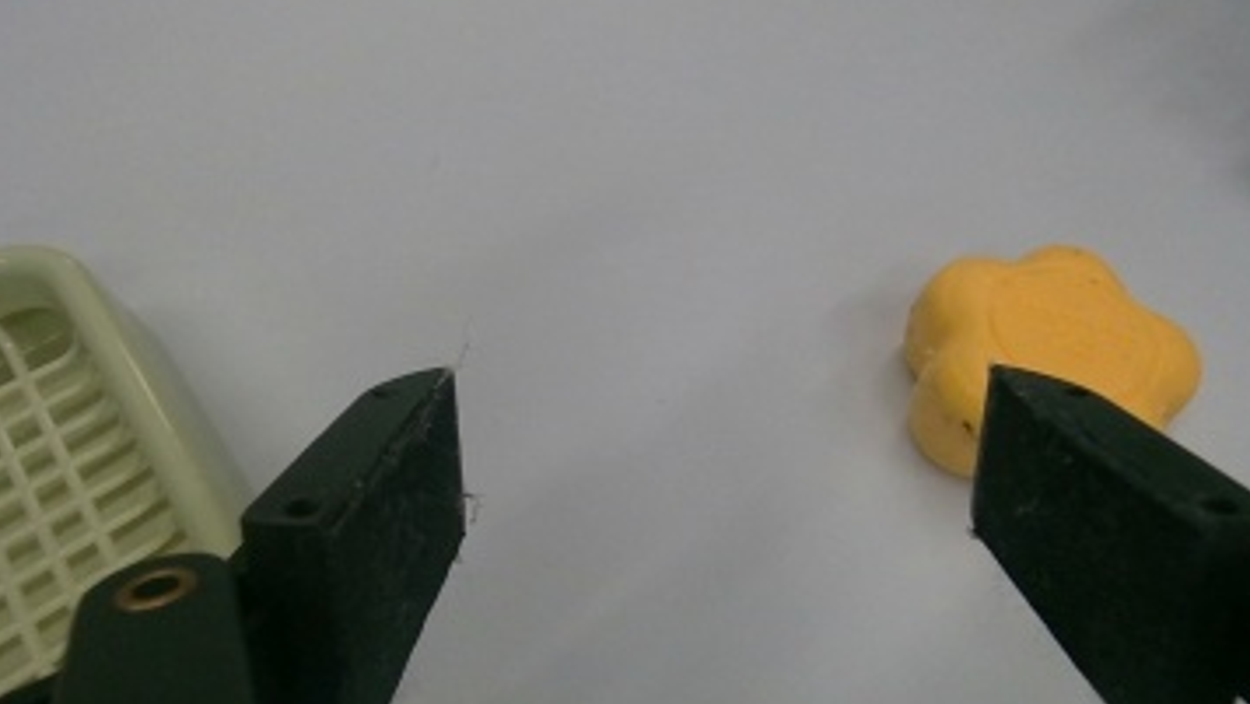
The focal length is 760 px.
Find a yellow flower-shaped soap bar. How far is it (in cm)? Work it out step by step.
Position in the image: (1041, 313)
Opposite edges: (920, 378), (1161, 318)
Size in pixels = √((1161 − 920)² + (378 − 318)²) = 248 px
Actual size ≈ 5.8 cm
Depth = focal length × actual size ÷ size in pixels = 760 × 5.8 ÷ 248 = 17.8 cm
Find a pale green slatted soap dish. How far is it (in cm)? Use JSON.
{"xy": [64, 467], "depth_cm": 16.4}
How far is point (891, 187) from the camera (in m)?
0.243
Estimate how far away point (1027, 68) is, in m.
0.278
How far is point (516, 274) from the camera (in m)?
0.219
